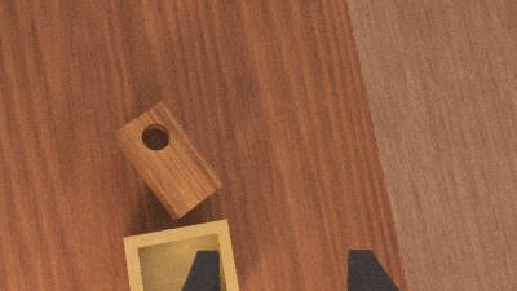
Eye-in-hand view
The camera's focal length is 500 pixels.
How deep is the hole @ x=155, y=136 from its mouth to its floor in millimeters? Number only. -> 20
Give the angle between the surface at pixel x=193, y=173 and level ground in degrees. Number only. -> 0
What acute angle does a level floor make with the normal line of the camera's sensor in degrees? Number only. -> 73
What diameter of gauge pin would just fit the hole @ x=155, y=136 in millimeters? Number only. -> 21
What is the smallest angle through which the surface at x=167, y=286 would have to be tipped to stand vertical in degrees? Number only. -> 90
